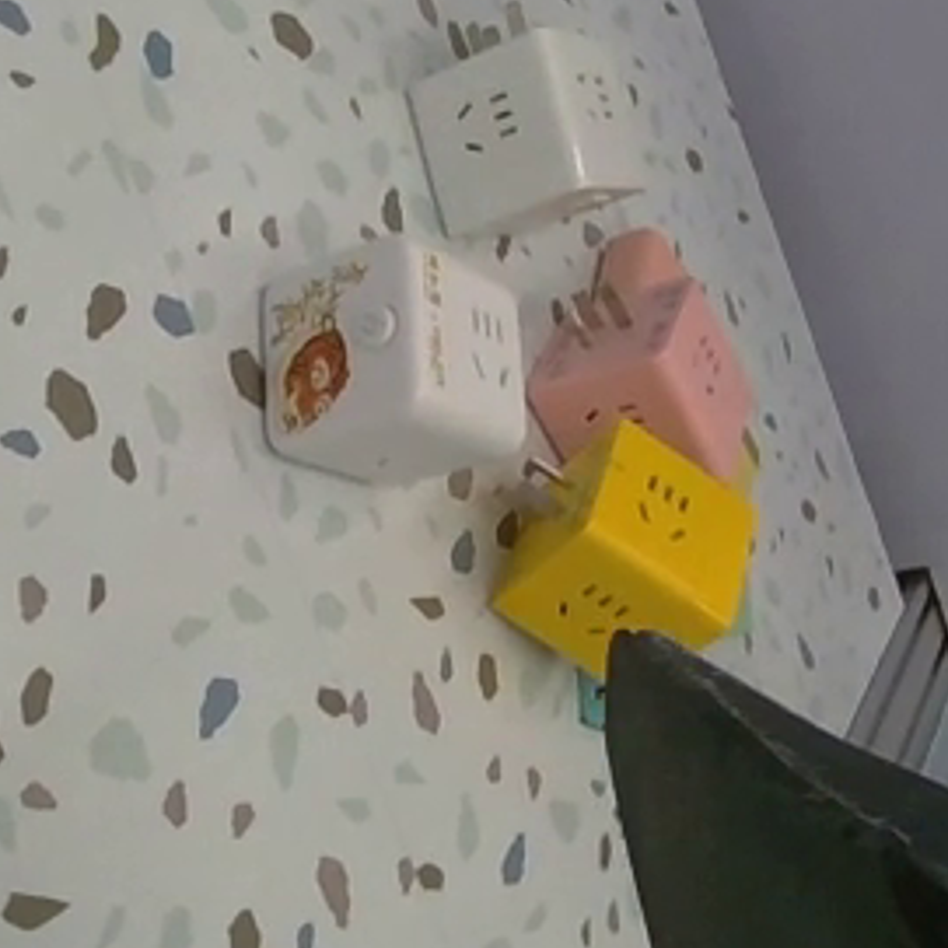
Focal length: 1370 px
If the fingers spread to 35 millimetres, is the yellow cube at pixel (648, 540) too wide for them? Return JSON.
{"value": true}

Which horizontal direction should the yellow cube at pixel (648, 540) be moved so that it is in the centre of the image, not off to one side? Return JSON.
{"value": "left"}

